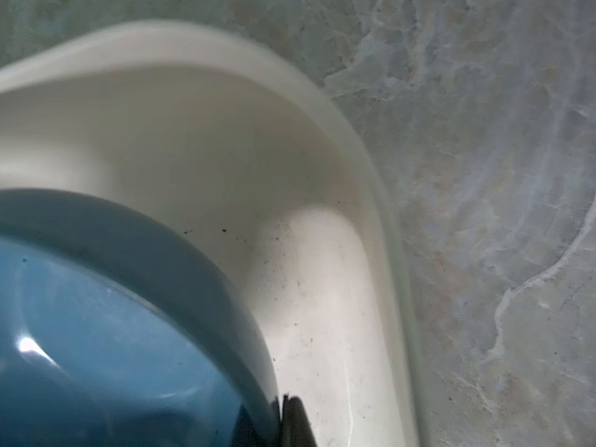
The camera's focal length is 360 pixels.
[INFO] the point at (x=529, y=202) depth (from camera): 13.3 cm
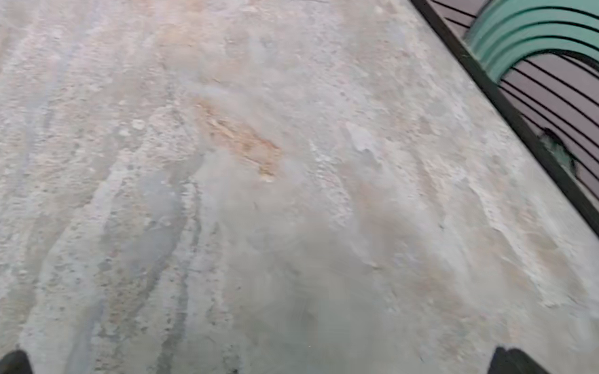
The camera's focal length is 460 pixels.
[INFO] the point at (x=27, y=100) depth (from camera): 20.5 cm
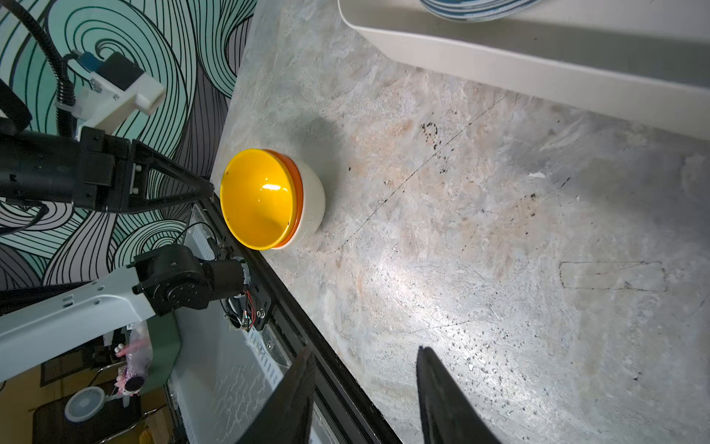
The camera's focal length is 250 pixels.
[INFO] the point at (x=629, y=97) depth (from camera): 13.6 cm
